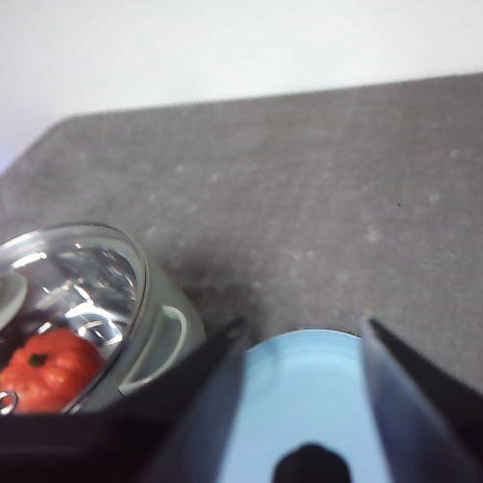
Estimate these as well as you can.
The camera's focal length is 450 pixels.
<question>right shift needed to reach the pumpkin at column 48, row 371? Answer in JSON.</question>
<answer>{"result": false}</answer>
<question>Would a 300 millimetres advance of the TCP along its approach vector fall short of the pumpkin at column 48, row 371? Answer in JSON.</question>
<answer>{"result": false}</answer>
